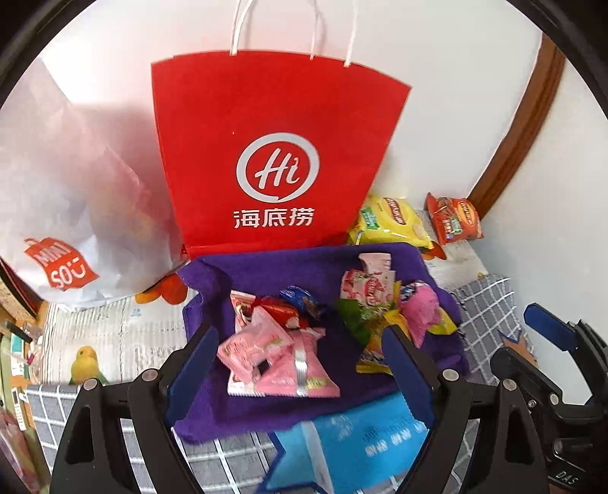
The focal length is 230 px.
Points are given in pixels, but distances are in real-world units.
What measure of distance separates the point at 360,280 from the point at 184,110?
11.15 inches

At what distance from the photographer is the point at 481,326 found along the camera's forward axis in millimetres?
320

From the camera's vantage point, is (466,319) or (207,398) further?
(466,319)

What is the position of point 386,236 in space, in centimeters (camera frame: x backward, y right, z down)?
(-36.7, 14.4, -4.4)

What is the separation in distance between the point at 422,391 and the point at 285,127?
212mm

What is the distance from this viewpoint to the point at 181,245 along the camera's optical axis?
30.6 cm

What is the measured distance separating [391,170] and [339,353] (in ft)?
1.10

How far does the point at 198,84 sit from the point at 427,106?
0.35 meters

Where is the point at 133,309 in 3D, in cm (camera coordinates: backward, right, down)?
(-25.4, -22.3, 6.1)

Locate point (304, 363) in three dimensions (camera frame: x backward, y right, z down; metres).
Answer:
(-0.204, 0.005, 0.093)

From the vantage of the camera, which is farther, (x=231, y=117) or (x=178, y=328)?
(x=178, y=328)

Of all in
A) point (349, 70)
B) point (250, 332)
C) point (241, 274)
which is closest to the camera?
point (349, 70)

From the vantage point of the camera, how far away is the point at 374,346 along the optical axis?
0.774 feet

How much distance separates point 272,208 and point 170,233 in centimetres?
14.4

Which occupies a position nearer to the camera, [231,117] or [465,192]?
[231,117]

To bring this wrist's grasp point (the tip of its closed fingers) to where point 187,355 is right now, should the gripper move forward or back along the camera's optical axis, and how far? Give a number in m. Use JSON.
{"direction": "back", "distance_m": 0.051}

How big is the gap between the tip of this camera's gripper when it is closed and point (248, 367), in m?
0.12

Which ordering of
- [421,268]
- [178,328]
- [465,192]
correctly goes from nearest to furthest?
[178,328]
[421,268]
[465,192]

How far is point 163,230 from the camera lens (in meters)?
0.26

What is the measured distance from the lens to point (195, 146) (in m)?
0.17

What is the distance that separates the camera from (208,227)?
0.26 m

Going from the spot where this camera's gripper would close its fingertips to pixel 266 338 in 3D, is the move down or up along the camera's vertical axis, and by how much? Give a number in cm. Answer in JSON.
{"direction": "down", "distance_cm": 3.8}

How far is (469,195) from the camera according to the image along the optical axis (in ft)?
1.68

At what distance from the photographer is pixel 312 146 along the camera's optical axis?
0.21 meters

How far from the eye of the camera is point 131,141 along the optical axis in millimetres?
214

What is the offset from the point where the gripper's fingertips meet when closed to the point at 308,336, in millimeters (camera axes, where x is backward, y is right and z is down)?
(-100, 10, 39)

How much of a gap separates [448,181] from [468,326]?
34.1 cm
